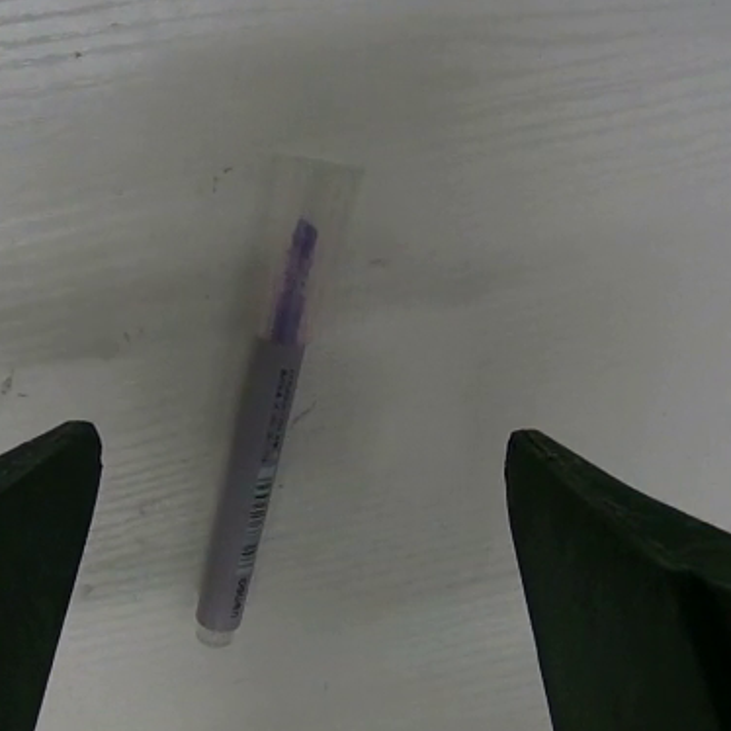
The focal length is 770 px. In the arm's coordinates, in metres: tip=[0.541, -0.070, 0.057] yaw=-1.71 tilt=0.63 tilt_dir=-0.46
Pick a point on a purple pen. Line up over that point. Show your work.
Purple pen: at (257, 460)
Spot straight below the gripper: (279, 399)
Error right in the image: about -0.006 m
Error up in the image: about -0.014 m
Image right, in the arm's axes = (cos(yaw), sin(yaw)) = (cos(-1.71), sin(-1.71)) = (-0.139, -0.990)
Image up, in the arm's axes = (-sin(yaw), cos(yaw)) = (0.990, -0.139)
Move = error right * image right + error up * image up = -0.006 * (-0.139, -0.990) + (-0.014) * (0.990, -0.139) = (-0.013, 0.008) m
Goal = tip + move = (0.541, -0.070) + (-0.013, 0.008) = (0.528, -0.062) m
Distance to move = sqrt((-0.013)^2 + 0.008^2) = 0.015 m
Lined up before the move (within 0.02 m)? 0.015 < 0.02, so yes
